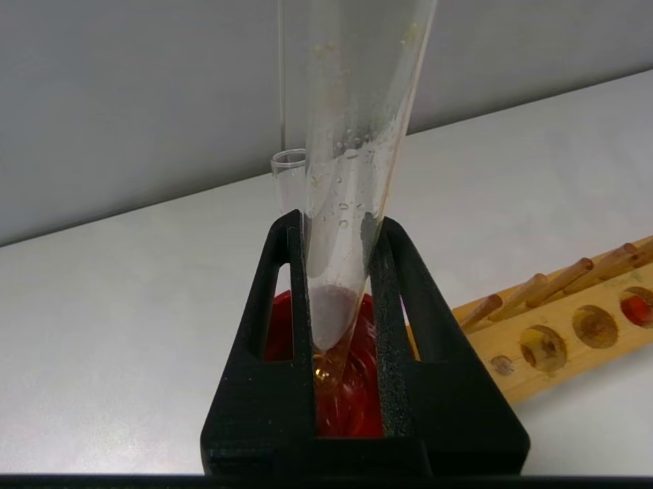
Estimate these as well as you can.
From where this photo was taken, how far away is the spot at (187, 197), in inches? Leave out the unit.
13.3
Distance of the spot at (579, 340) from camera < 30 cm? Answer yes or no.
Yes.
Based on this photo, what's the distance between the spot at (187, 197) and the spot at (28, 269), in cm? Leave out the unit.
12.5
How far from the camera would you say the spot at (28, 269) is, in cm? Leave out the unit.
30.1
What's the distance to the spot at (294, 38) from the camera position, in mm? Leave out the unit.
266
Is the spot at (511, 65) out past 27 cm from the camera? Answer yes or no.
Yes.
